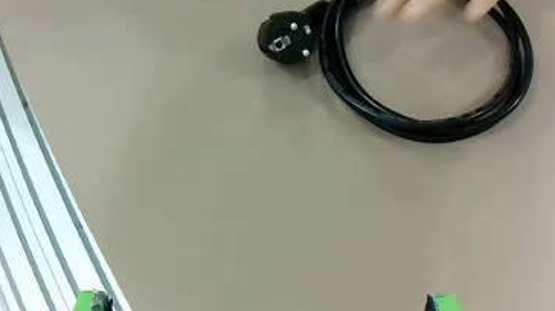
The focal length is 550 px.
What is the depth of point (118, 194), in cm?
37.1
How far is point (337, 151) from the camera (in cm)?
36.3
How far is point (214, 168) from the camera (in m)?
0.369
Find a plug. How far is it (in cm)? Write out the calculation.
Pixel: (287, 35)
Edge pixels: (259, 45), (317, 30)
Apparent span = √((317 - 259)² + (45 - 30)²) = 60 px
Physical span ≈ 4.2 cm
Distance = focal length × physical span / apparent span = 550 × 4.2 / 60 = 38.5 cm
